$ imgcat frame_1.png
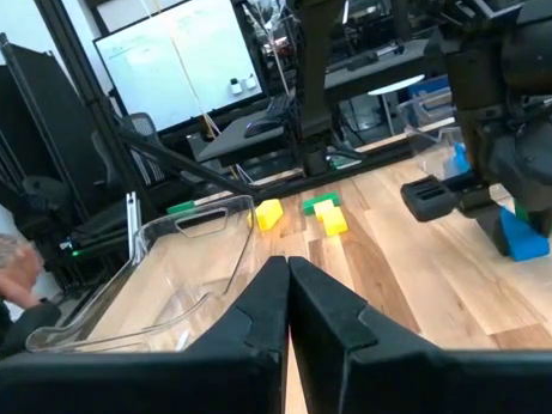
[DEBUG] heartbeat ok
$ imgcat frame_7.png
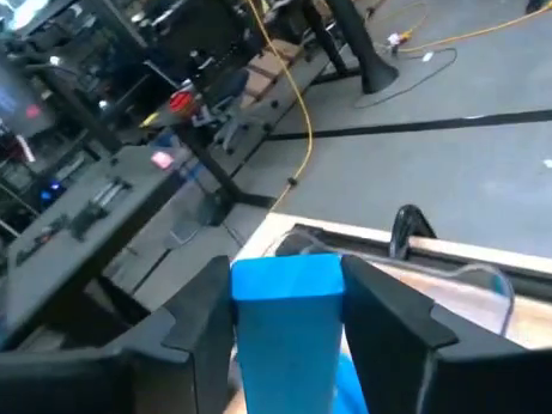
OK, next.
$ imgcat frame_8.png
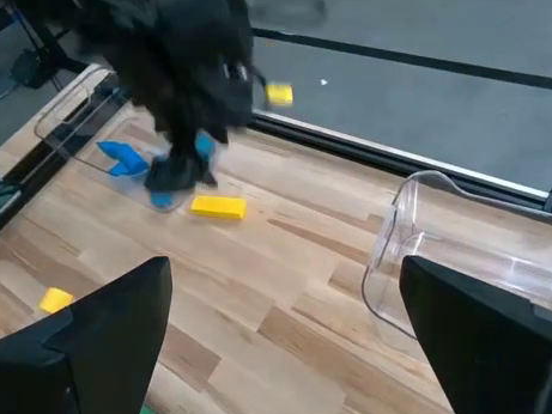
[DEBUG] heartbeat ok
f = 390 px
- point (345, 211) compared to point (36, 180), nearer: point (345, 211)
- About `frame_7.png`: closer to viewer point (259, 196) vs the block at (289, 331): block at (289, 331)
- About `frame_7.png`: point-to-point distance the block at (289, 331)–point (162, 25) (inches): 98.3
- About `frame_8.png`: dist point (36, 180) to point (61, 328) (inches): 28.0
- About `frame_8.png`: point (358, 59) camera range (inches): 81.4
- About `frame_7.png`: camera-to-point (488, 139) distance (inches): 72.7
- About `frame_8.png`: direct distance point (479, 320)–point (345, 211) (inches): 17.7
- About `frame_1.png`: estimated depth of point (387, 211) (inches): 22.2
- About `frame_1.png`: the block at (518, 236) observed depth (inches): 14.7
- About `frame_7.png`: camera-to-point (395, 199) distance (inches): 76.0
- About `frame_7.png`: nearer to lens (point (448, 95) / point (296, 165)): point (448, 95)
